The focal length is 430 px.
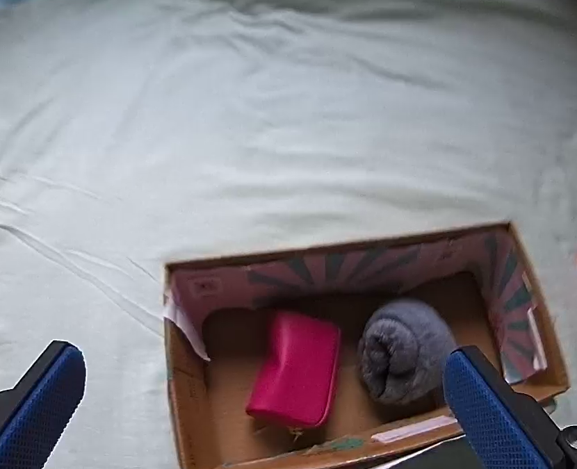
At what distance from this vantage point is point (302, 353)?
1.142 feet

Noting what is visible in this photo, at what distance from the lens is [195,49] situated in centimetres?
57.6

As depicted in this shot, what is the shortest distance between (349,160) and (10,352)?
0.439 m

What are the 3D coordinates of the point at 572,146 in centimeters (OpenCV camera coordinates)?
(42.6, -12.8, 53.0)

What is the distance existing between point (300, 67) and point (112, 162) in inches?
11.15

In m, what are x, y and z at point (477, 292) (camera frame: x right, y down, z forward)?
(0.200, 0.061, 0.421)

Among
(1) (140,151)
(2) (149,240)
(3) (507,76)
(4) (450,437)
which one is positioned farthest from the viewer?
(3) (507,76)

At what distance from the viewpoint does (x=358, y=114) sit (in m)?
0.529

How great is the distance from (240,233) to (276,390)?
17.9 centimetres

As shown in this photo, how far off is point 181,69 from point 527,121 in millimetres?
504

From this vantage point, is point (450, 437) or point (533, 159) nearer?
point (450, 437)

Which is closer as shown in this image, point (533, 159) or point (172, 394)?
point (172, 394)

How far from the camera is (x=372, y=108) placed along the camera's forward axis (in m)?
0.535

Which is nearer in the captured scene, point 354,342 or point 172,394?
point 172,394

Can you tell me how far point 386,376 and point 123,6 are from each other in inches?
27.06

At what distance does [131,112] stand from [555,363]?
0.552 m

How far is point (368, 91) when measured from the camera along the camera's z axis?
0.550 meters

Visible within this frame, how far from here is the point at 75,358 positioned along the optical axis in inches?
4.05

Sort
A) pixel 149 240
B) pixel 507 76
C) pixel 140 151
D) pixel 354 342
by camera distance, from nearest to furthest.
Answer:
pixel 354 342, pixel 149 240, pixel 140 151, pixel 507 76

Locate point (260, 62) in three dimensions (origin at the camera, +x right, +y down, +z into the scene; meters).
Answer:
(-0.038, -0.240, 0.566)

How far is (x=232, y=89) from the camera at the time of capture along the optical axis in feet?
1.778

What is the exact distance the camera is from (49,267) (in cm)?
41.6

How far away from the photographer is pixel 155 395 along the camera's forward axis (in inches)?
14.41
